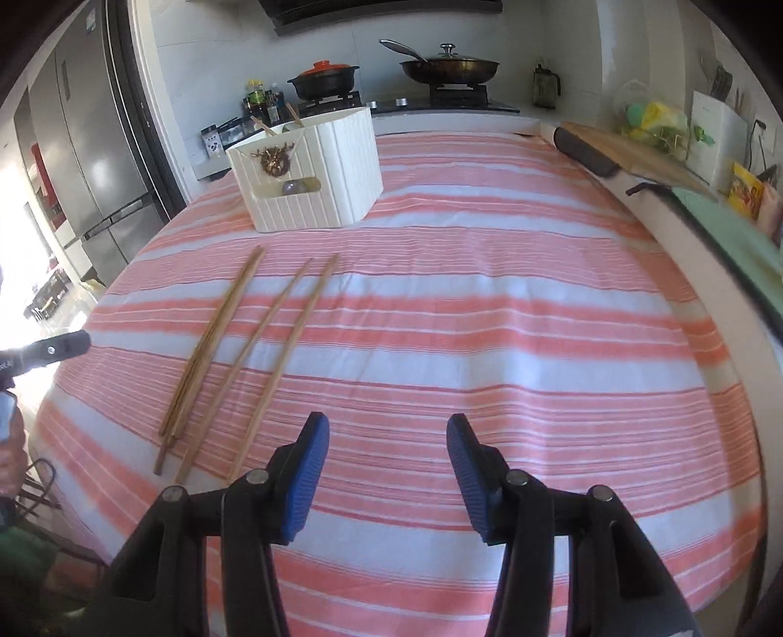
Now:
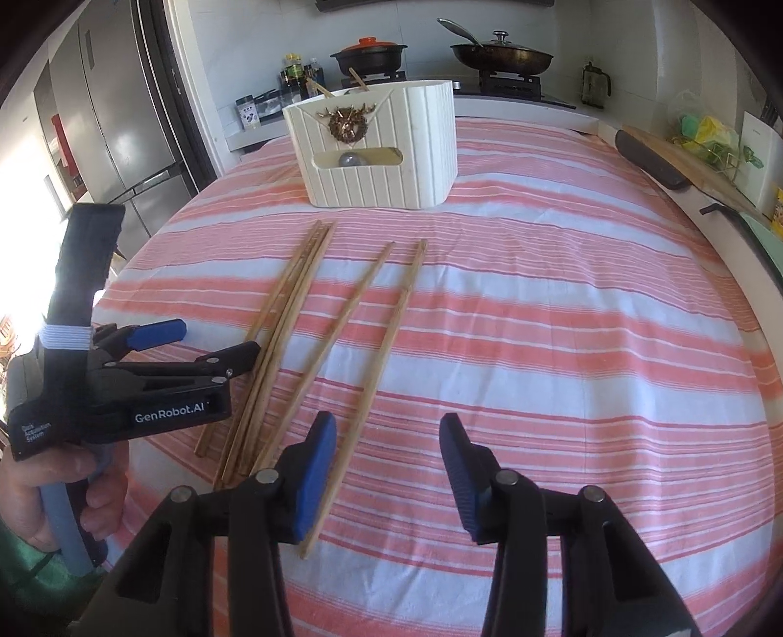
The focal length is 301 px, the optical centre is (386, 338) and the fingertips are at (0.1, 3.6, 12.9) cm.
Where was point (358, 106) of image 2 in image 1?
[281, 145]
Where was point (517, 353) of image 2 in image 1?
[398, 337]
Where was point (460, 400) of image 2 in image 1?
[344, 377]
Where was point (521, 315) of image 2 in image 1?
[408, 307]
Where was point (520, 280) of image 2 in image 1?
[414, 278]
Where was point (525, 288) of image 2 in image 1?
[417, 284]
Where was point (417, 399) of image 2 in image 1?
[311, 378]
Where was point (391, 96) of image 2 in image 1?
[305, 134]
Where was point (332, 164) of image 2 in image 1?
[269, 195]
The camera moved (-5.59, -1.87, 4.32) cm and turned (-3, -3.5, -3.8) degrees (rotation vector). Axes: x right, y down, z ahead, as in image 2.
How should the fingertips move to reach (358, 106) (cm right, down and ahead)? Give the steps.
In image 1: (281, 145)
Lens distortion: too large to triangulate
Estimated depth ≈ 20.5 cm
Right of the camera ≈ -2.4 cm
Down from the camera ≈ -20.3 cm
Offset = (right, down, depth) − fingertips = (-2.4, -20.3, 20.5) − (0.1, 3.6, 12.9) = (-2.5, -23.9, 7.6) cm
Between the fingers? no
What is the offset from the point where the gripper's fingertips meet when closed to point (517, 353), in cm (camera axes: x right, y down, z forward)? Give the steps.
In image 1: (398, 337)
Lens distortion: too large to triangulate
Estimated depth ≈ 16.5 cm
Right of the camera ≈ 7.7 cm
Down from the camera ≈ 0.8 cm
Offset = (right, down, depth) − fingertips = (7.7, 0.8, 16.5) − (0.1, 3.6, 12.9) = (7.6, -2.8, 3.6) cm
Between the fingers? no
